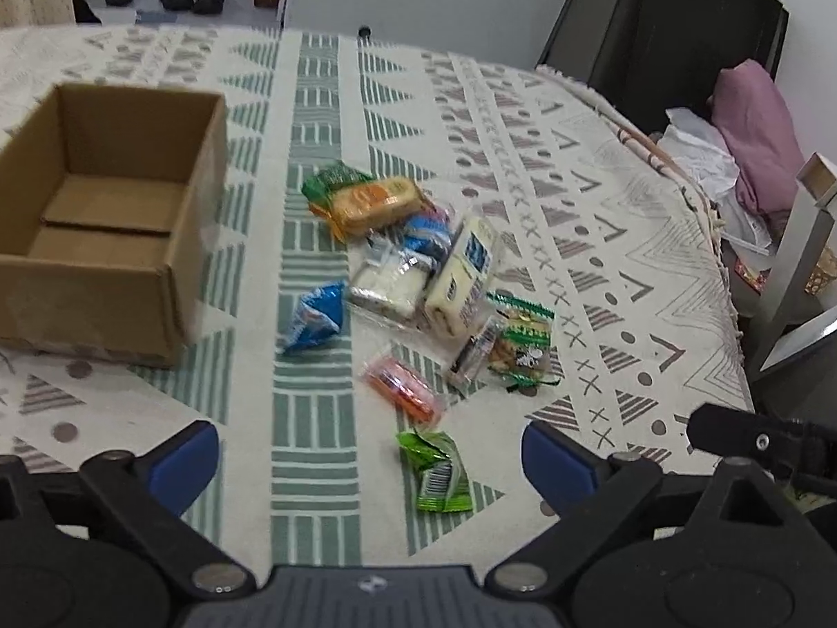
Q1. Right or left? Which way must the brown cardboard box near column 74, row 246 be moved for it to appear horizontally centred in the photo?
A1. right

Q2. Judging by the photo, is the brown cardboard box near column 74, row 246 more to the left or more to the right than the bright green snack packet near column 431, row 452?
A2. left

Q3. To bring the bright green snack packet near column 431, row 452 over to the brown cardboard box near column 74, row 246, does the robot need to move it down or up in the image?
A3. up

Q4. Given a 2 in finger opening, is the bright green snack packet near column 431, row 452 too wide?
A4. nope

